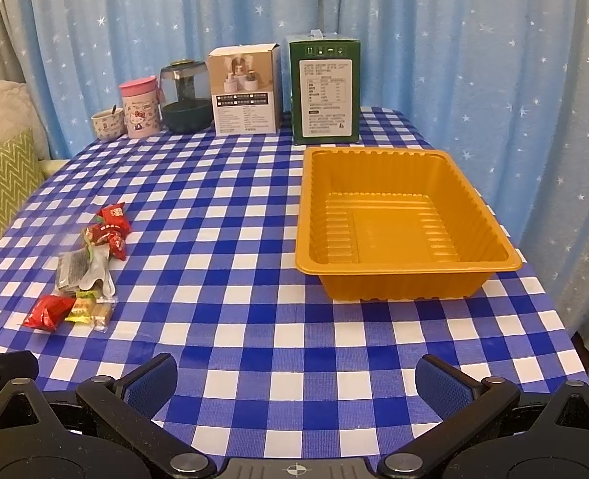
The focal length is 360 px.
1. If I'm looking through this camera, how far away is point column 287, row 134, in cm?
Around 74.0 cm.
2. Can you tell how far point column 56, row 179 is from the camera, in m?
Around 0.645 m.
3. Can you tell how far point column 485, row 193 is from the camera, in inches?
Around 38.7 in.
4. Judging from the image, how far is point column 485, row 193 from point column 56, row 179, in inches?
Around 43.8 in.
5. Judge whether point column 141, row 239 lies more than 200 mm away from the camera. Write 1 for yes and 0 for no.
1
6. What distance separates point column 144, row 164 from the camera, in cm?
Around 65.4 cm.
